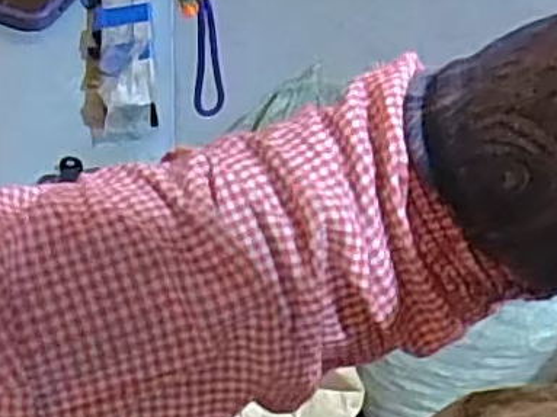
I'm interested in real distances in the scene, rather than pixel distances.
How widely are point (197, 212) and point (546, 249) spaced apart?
129mm

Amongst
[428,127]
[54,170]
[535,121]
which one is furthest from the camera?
[54,170]

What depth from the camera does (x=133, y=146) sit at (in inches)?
18.11

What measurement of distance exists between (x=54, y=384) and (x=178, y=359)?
1.85 inches

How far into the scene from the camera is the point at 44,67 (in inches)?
19.68

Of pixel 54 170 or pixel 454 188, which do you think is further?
pixel 54 170

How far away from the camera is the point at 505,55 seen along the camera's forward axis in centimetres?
32.6

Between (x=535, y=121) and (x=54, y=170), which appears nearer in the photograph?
(x=535, y=121)

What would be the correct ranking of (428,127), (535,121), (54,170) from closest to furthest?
(535,121), (428,127), (54,170)

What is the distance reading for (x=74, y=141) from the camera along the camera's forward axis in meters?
0.461

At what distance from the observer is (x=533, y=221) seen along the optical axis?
0.317m

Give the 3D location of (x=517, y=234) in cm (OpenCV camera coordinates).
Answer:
(8.6, 0.9, 32.3)

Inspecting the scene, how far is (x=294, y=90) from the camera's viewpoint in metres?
1.417

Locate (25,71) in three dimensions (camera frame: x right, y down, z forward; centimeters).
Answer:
(-15.2, -8.2, 50.0)

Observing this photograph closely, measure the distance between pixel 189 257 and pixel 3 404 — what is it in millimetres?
85

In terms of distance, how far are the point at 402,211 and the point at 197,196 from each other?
0.260 feet

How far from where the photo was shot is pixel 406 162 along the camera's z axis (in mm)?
339

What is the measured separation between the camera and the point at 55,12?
521mm

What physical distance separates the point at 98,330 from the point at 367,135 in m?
0.130

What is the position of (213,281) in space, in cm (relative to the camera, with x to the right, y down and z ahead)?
(-2.5, 2.7, 32.1)

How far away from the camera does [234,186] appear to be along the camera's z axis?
0.336 meters

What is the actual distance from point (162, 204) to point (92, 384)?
0.073 meters
